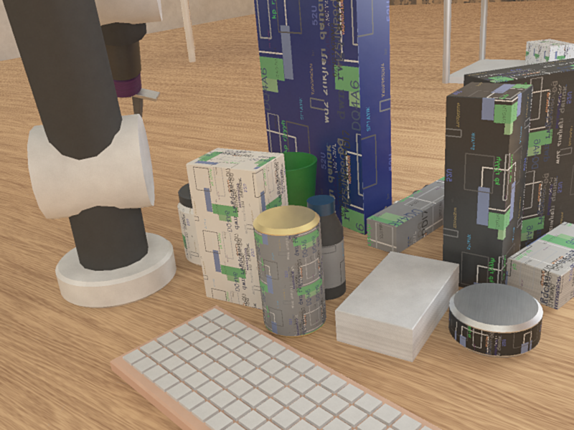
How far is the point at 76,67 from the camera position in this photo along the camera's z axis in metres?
0.586

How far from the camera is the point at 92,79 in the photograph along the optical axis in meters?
0.603

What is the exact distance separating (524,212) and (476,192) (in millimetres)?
129

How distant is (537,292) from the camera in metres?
0.625

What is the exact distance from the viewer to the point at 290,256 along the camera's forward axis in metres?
0.567

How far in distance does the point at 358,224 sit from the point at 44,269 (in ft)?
1.401

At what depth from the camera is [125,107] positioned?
173.8 centimetres

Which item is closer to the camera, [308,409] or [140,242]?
[308,409]

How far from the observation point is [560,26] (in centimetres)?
255.6

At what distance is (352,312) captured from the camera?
0.576 m

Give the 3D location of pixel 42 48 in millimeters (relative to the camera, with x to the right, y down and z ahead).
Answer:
(-232, -158, 568)

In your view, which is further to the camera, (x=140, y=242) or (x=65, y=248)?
(x=65, y=248)

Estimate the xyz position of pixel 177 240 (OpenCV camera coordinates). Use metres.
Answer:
(-0.155, 0.036, 0.851)

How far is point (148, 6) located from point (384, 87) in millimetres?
328

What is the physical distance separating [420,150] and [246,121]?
0.487 metres

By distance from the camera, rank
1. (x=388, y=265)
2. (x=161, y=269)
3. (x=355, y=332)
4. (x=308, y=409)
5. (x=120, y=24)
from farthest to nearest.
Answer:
(x=120, y=24), (x=161, y=269), (x=388, y=265), (x=355, y=332), (x=308, y=409)

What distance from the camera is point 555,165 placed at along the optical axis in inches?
27.58
